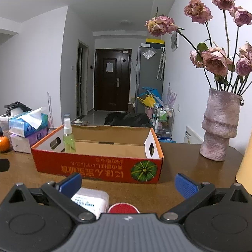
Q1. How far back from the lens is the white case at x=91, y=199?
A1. 21.0 cm

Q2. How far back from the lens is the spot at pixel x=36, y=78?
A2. 244.9 cm

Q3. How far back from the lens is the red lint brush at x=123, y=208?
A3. 21.3 cm

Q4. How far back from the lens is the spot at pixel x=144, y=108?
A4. 289.4 cm

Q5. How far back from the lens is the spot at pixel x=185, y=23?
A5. 135.8 cm

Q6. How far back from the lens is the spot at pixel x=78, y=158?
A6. 30.7 cm

